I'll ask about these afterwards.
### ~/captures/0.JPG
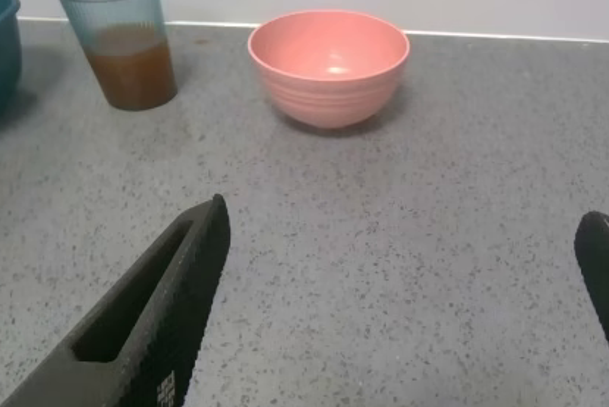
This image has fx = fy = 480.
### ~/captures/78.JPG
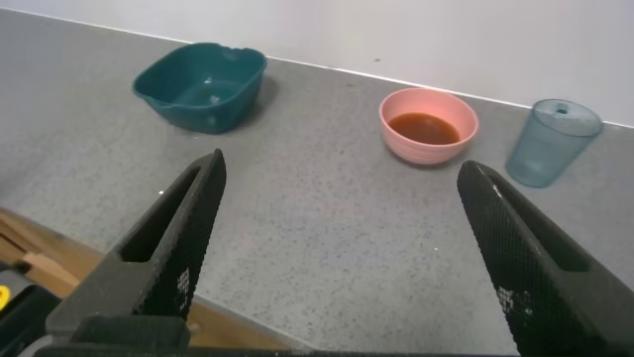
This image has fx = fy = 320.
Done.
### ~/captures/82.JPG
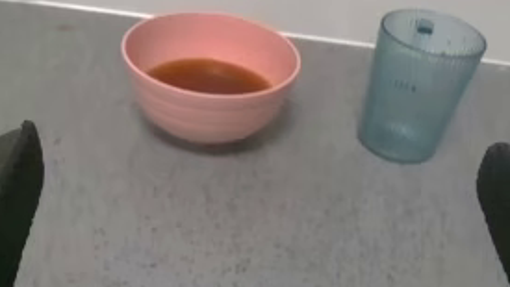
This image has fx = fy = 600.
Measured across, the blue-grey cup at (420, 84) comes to 2.9 inches.
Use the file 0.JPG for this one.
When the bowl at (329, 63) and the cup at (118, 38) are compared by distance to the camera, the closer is the cup.
